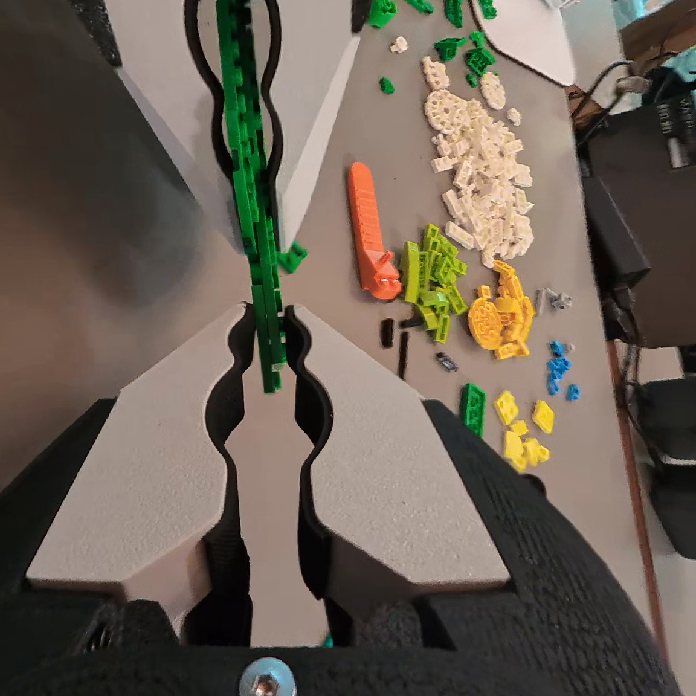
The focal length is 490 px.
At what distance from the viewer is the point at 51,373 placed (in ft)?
0.464

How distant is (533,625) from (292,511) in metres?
0.146

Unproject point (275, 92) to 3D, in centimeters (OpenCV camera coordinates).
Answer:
(-2.1, -6.8, 12.8)

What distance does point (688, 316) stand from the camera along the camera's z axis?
51.3cm

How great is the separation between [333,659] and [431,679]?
1.0 centimetres

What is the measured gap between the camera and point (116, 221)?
0.166m

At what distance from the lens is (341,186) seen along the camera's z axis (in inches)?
10.04

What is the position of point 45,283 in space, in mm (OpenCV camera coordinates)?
(-99, -21, 145)

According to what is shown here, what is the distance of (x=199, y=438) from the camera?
0.083 metres

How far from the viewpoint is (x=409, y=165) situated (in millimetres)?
300

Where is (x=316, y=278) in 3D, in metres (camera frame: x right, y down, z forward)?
(-0.017, -0.033, 0.231)

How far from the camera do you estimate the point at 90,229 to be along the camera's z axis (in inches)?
6.24

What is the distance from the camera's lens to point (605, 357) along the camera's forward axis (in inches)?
17.39

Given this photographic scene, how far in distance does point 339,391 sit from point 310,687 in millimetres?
55

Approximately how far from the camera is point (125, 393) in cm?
9.1
